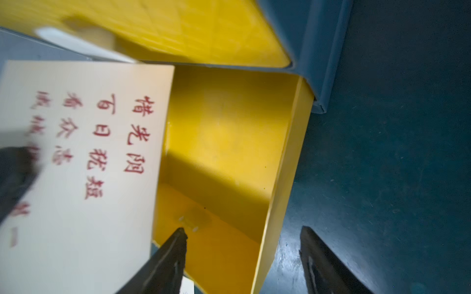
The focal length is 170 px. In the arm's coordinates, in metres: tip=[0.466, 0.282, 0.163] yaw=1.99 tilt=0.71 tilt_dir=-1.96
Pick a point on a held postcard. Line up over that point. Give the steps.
Held postcard: at (76, 165)
Spot straight below the gripper: (296, 188)
Error right in the picture ~ -0.076 m
Error up in the picture ~ 0.039 m
Picture right, in the arm's axes = (cos(yaw), sin(yaw)) = (cos(1.99), sin(1.99)) = (-0.407, 0.913)
Picture up, in the arm's axes = (-sin(yaw), cos(yaw)) = (-0.913, -0.407)
Move = error right * picture right + error up * picture up = -0.076 * (-0.407, 0.913) + 0.039 * (-0.913, -0.407) = (-0.005, -0.085) m
Goal = tip + move = (0.466, 0.282) + (-0.005, -0.085) = (0.461, 0.197) m
Distance to move = sqrt((-0.005)**2 + (-0.085)**2) = 0.085 m
Lined up to begin with (within 0.02 m)? 0.085 >= 0.02, so no
